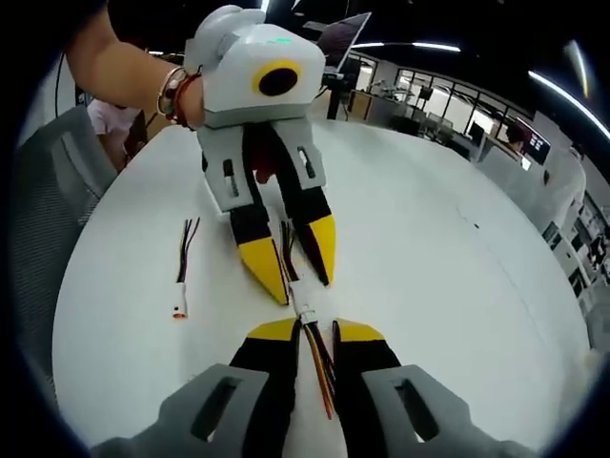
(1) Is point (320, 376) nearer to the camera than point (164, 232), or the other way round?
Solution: point (320, 376)
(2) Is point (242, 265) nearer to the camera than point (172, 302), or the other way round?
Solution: point (172, 302)
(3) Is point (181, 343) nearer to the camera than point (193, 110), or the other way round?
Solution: point (181, 343)
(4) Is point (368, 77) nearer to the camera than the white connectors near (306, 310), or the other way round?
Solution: white connectors near (306, 310)
